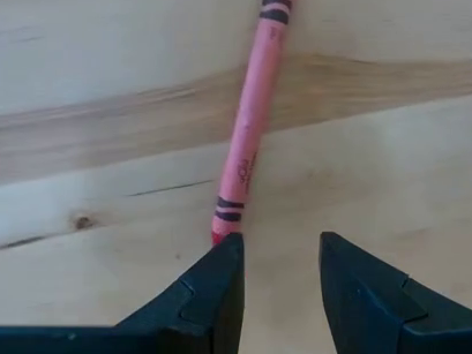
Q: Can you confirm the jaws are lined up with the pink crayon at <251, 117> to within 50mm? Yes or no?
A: yes
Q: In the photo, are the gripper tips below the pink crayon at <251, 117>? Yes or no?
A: yes
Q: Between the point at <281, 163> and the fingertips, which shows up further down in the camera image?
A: the fingertips
